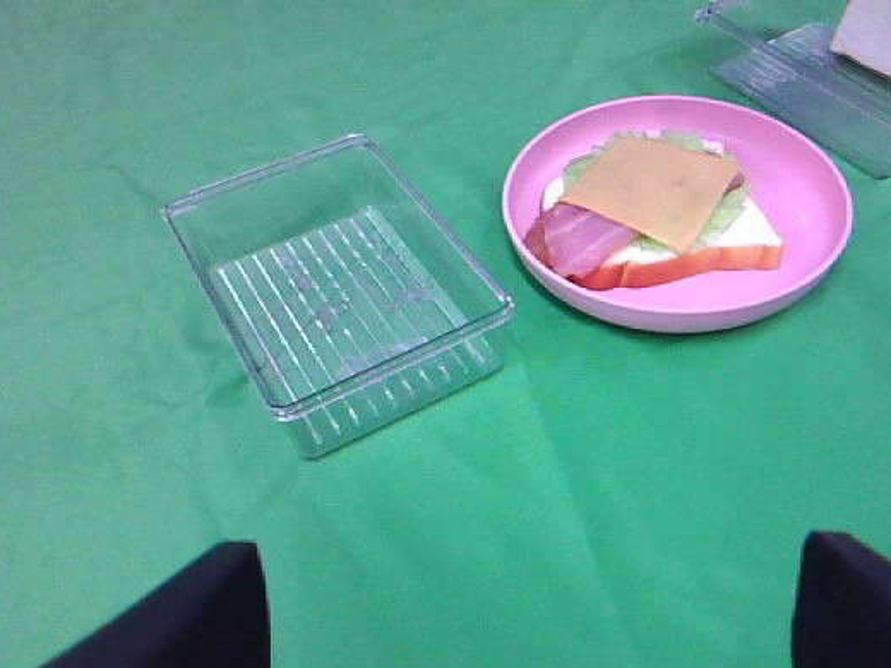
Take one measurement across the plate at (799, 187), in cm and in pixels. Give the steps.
True size ≈ 20.8 cm
Opposite edges: (504, 214), (852, 214)
Size in the image = 852 − 504 = 348 px
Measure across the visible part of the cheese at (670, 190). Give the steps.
True size ≈ 8.4 cm
Opposite edges: (596, 158), (713, 209)
Size in the image = √((713 − 596)² + (209 − 158)²) = 128 px
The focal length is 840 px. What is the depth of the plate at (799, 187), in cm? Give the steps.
Distance = focal length × true size ÷ size in the image = 840 × 20.8 ÷ 348 = 50.2 cm
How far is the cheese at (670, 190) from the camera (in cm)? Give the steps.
Distance = focal length × true size ÷ size in the image = 840 × 8.4 ÷ 128 = 55.1 cm
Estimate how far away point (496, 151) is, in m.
0.606
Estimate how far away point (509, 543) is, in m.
0.402
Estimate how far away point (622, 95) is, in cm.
64.8
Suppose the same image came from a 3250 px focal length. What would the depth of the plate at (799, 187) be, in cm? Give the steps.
Distance = focal length × true size ÷ size in the image = 3250 × 20.8 ÷ 348 = 194.3 cm
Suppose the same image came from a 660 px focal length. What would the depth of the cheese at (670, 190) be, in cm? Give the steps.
Distance = focal length × true size ÷ size in the image = 660 × 8.4 ÷ 128 = 43.3 cm
